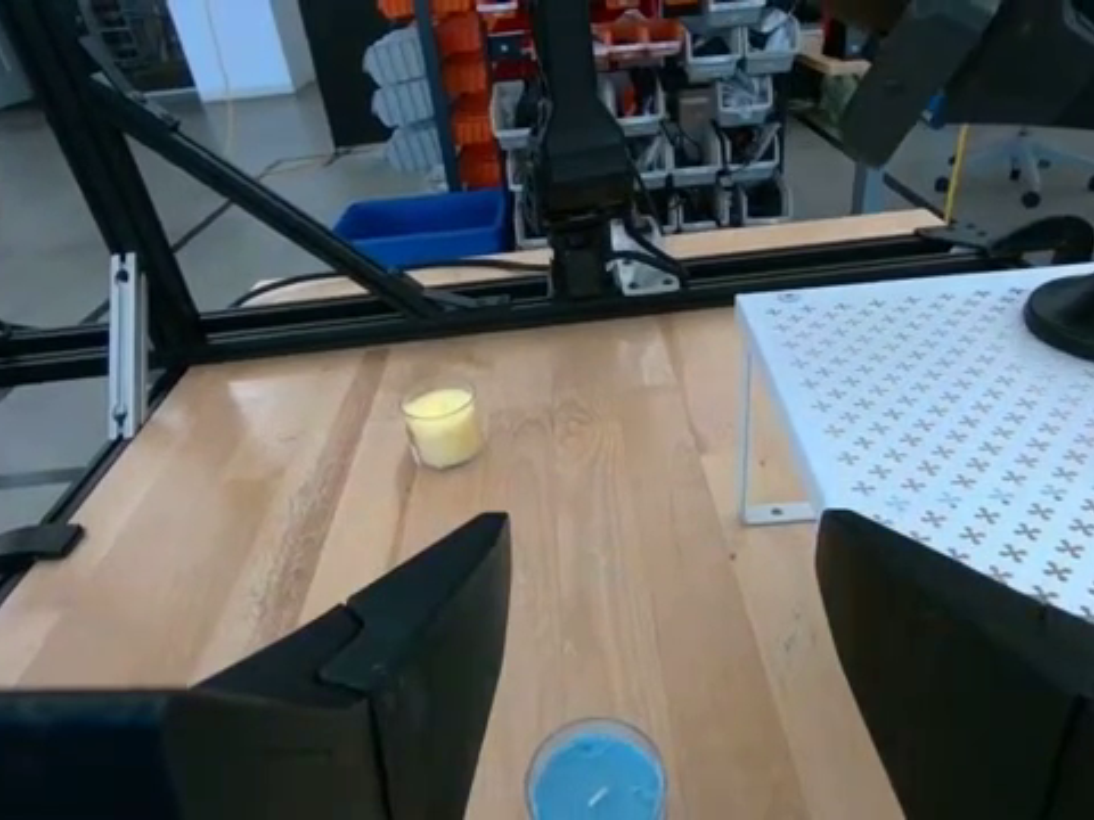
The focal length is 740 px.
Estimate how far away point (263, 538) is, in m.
0.454
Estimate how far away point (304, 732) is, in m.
0.047
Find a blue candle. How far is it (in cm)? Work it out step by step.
Pixel: (596, 777)
Endpoints: (532, 769), (662, 769)
Apparent size = 662 - 532 = 130 px
True size: about 4.8 cm
Distance = focal length * true size / apparent size = 740 * 4.8 / 130 = 27.3 cm
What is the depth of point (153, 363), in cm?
66.2
